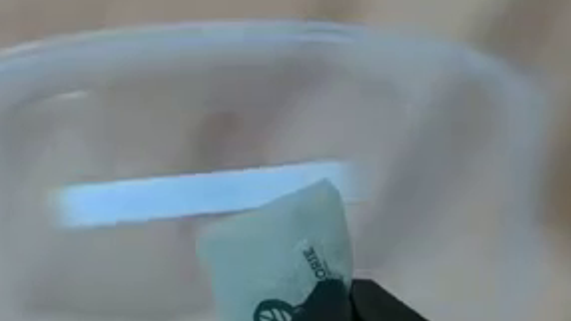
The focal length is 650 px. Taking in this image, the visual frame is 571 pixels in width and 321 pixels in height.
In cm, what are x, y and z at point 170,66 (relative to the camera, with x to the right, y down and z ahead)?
(-3.1, -2.5, 17.5)

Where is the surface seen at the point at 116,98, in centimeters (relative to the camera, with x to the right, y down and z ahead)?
(-4.5, -1.6, 17.4)

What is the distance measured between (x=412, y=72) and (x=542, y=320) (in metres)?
0.11

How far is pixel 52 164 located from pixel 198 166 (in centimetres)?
3.9

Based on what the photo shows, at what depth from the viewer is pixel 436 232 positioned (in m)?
0.21

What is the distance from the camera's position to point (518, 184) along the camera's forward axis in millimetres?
215

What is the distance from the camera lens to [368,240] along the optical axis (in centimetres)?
20.6

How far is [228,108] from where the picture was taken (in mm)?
182

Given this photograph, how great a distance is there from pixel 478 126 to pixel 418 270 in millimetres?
51

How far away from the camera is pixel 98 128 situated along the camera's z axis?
0.17 m

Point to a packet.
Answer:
(280, 276)

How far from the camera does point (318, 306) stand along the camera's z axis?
0.09 metres

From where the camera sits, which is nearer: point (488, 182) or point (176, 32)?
point (176, 32)

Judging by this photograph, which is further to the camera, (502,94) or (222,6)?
(502,94)

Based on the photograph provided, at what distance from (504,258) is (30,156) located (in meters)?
0.16

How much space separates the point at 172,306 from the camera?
19.4 cm

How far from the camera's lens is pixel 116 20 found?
0.17 metres

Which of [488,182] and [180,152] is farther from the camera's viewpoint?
[488,182]
